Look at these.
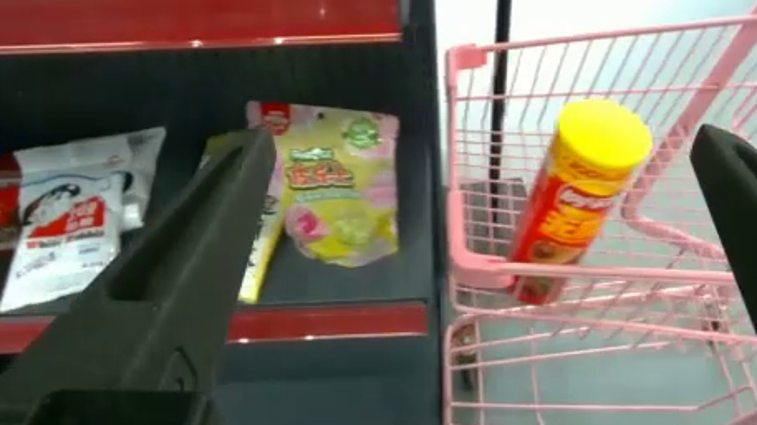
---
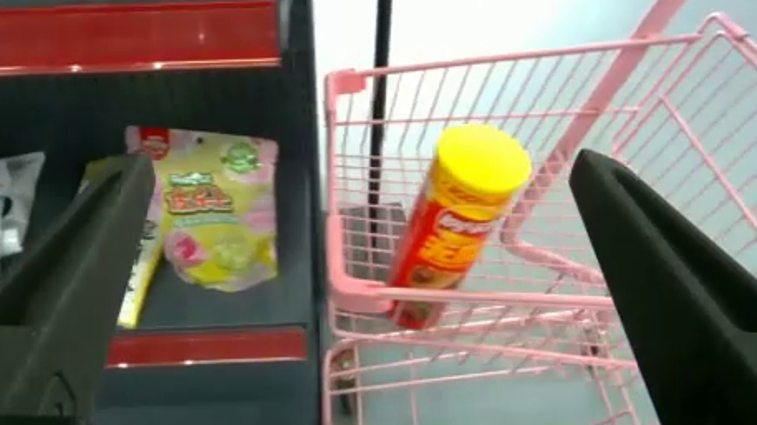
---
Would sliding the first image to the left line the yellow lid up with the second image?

yes

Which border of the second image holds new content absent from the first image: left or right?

right

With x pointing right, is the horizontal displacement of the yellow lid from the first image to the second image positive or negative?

negative

